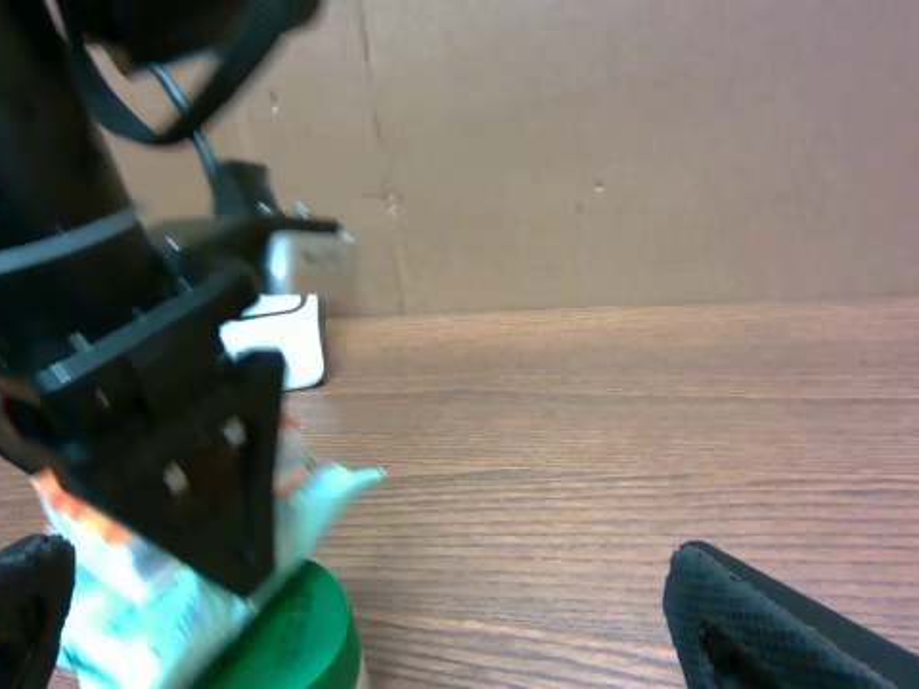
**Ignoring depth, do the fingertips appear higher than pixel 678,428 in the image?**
No.

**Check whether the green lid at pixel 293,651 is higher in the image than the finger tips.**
No.

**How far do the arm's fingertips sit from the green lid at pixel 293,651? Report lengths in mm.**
Estimated at 130 mm.

